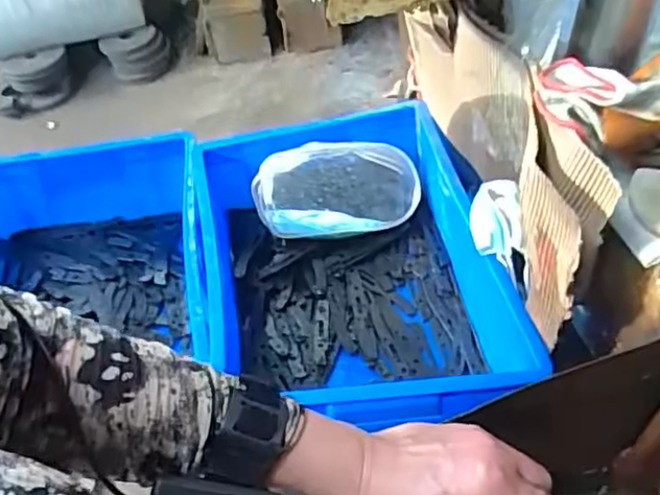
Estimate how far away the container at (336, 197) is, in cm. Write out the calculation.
Edges: (251, 190), (421, 190)
Real span ≈ 21.7 cm
Span in the image = 421 − 251 = 170 px
Focal length ≈ 660 px
Distance = focal length × real span ÷ span in the image = 660 × 21.7 ÷ 170 = 84.2 cm
